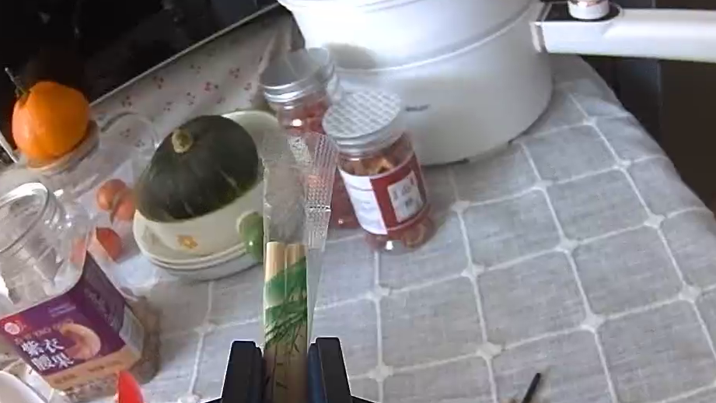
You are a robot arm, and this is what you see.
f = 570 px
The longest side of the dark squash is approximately 11.7 cm.
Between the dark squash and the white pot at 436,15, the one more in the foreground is the white pot.
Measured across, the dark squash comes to 7.9 cm.
